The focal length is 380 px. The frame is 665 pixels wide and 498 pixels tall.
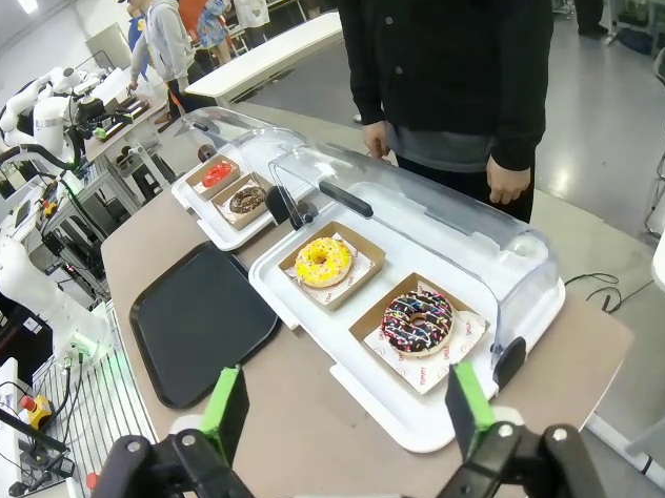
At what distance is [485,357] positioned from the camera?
1.417 ft

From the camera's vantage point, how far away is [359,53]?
763 mm

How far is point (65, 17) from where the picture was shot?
11.162 feet

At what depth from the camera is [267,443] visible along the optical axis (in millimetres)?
460

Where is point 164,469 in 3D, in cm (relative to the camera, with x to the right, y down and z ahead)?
(-4.6, 6.0, 8.5)

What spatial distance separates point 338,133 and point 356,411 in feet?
8.046

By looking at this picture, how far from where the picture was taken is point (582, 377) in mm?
373

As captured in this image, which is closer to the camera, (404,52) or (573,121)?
(404,52)

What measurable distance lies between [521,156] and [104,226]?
2396mm

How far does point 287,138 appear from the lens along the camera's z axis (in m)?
0.710

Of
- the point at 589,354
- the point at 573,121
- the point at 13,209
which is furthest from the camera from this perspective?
the point at 13,209

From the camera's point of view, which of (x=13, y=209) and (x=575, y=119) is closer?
(x=575, y=119)

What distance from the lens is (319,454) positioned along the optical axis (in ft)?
1.409

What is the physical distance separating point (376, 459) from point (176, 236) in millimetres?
708

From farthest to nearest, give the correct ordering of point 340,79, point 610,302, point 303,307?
point 340,79 > point 610,302 > point 303,307

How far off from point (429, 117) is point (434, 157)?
0.108m

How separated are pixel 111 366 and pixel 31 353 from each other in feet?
4.179

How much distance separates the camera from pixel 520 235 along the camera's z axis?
0.356m

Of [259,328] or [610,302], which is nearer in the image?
[259,328]

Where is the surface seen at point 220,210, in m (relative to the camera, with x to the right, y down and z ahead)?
(-0.263, -0.091, 0.864)

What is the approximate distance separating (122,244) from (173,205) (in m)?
0.187

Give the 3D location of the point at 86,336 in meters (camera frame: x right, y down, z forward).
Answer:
(-0.683, 0.241, 0.884)

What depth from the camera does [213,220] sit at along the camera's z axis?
0.858 meters
